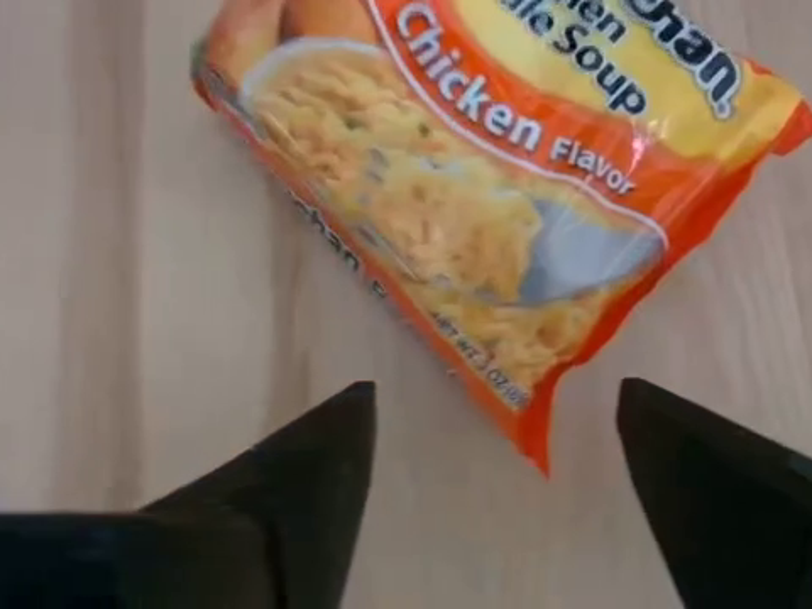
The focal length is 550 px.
Q1. What up/down adjustment of the end effector, in its own frame, centers it on the orange Maruchan packet, in cm? Positive means down.
A1. -4.6

Q2. The orange Maruchan packet sideways from the fingers: how far, in cm? Use signs: + is right.
A2. 0.6

Q3. What advance is still needed to bring the fingertips level with the orange Maruchan packet, in cm?
A3. 3.9

